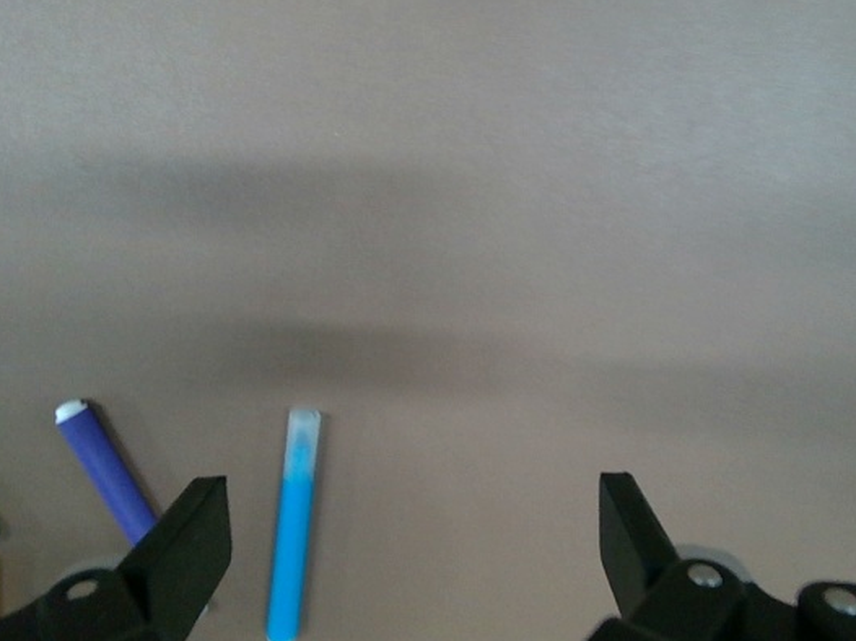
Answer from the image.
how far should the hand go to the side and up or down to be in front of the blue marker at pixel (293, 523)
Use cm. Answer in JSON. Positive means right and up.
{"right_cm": -7.0, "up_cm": -9.3}

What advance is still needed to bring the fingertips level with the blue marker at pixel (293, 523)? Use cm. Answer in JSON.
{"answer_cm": 14.6}

